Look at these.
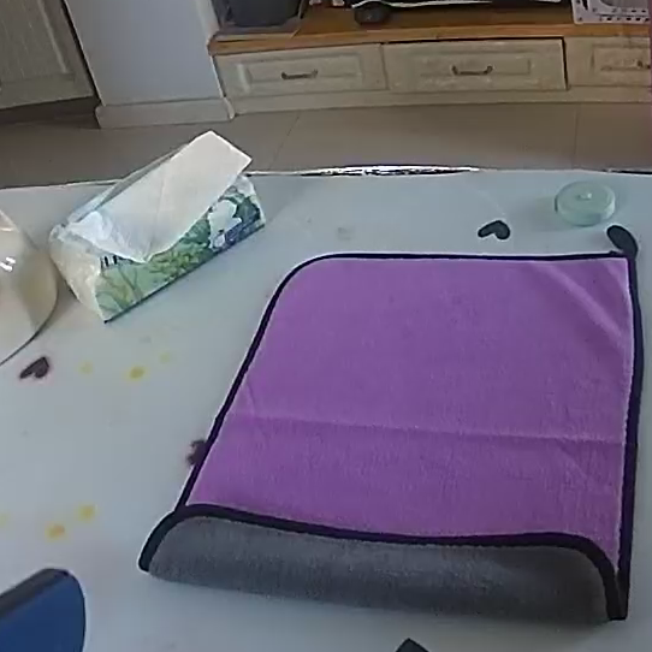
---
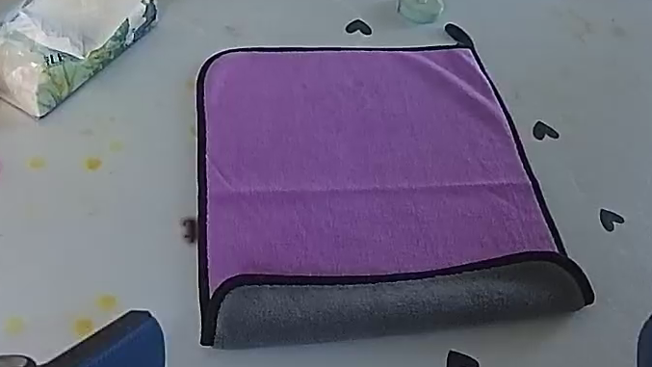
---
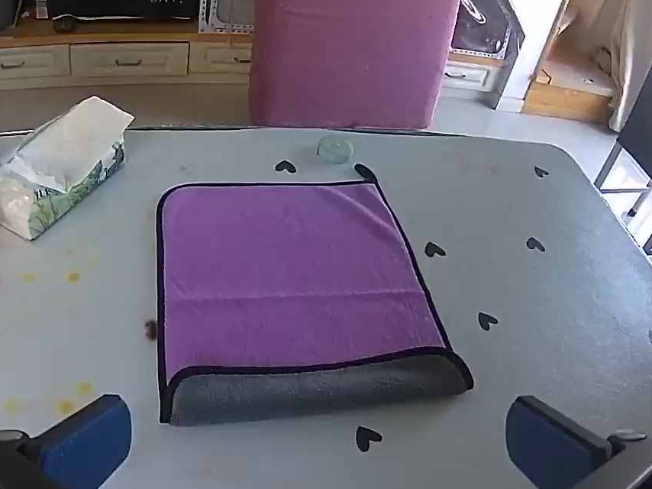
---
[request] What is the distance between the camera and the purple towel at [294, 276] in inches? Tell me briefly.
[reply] Approximately 24.1 inches.
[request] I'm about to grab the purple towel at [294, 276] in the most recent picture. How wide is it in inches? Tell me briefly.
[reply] Something like 11.6 inches.
